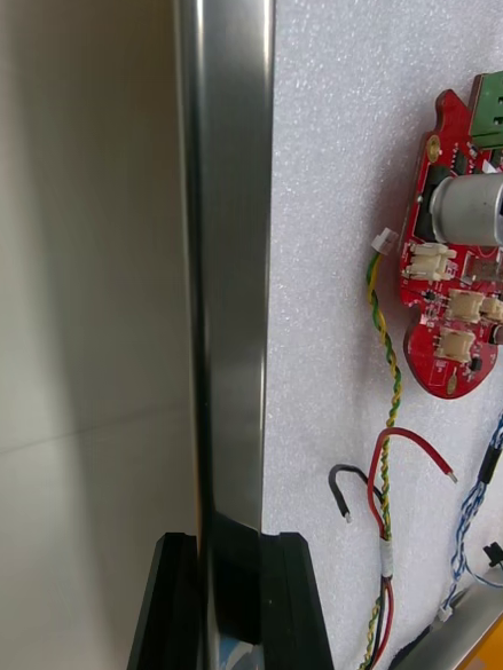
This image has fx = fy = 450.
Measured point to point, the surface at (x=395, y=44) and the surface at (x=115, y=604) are 19.4 cm apart.
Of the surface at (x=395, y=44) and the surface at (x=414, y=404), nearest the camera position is the surface at (x=395, y=44).
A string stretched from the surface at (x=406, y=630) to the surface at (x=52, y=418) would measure 29.2 cm.
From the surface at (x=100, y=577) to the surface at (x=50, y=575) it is 1.6 cm.
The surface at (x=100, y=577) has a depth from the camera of 14.3 cm.
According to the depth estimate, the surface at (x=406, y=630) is 29.7 cm from the camera.
